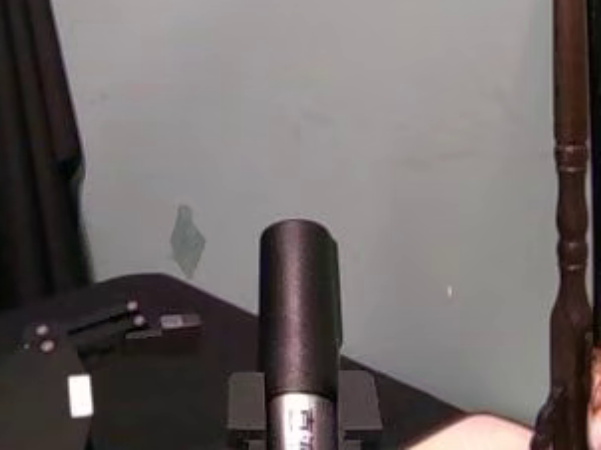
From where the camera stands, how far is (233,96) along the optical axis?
673 mm

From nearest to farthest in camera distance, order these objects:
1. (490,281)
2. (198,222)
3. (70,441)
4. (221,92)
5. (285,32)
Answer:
(70,441)
(490,281)
(285,32)
(221,92)
(198,222)

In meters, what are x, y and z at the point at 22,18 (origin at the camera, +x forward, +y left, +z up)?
(0.878, 0.323, 0.239)

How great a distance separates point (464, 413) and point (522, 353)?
5.9 centimetres

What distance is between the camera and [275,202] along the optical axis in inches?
26.23

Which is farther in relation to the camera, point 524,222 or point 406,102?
point 406,102

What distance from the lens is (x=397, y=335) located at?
0.588 m

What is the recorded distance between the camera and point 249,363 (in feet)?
2.056

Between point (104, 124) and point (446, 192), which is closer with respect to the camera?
point (446, 192)

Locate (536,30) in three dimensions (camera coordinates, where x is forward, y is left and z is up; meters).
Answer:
(0.436, -0.132, 0.109)

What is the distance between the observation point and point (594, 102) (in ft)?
0.923

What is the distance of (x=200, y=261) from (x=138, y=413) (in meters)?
0.249

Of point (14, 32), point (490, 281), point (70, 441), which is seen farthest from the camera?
point (14, 32)

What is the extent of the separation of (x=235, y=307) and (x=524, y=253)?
1.087 ft

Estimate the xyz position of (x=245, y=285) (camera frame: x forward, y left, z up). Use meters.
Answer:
(0.734, 0.051, -0.055)

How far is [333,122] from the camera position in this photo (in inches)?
23.05

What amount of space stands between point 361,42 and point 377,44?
15 mm

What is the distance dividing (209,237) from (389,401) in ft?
0.929

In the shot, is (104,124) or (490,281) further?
(104,124)

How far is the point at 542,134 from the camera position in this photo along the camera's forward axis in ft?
1.475

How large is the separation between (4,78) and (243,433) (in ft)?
2.659

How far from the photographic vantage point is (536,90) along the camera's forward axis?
1.462ft

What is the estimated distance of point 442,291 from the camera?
542mm
